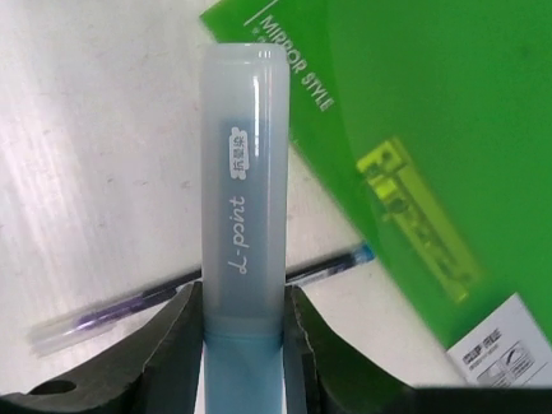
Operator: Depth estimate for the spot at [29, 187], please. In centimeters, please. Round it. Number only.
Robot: 25
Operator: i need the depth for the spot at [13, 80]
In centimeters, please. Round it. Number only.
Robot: 24
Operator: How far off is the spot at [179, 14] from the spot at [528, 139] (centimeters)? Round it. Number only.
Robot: 20
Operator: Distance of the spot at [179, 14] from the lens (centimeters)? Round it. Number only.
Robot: 25
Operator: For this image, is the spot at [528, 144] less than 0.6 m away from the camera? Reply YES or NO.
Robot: YES
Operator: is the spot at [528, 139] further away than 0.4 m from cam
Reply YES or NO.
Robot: NO
